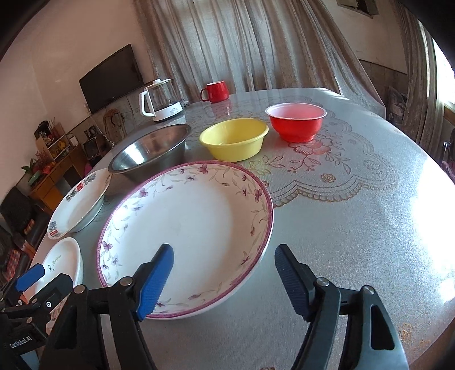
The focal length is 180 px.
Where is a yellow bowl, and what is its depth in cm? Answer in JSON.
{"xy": [223, 145], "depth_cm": 24.1}
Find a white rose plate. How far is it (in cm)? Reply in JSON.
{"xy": [212, 210], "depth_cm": 20.3}
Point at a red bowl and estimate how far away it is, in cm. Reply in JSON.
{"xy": [297, 122], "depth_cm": 24.2}
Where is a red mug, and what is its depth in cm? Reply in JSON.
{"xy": [217, 90], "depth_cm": 62.4}
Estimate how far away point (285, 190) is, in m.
0.21
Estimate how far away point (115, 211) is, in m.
0.21
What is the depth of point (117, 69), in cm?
138.9
